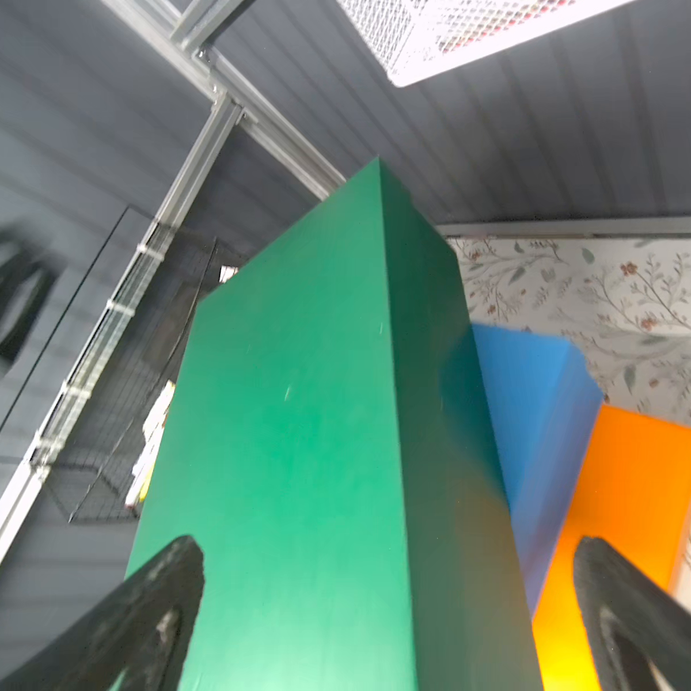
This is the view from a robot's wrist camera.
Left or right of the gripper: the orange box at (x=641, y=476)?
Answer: right
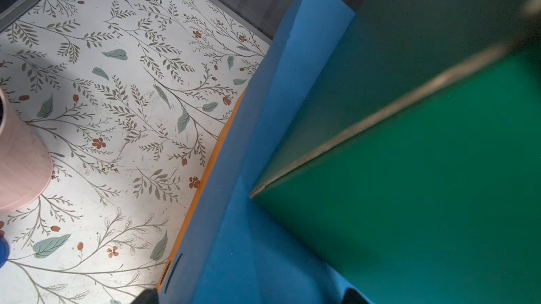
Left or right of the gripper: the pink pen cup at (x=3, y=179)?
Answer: left
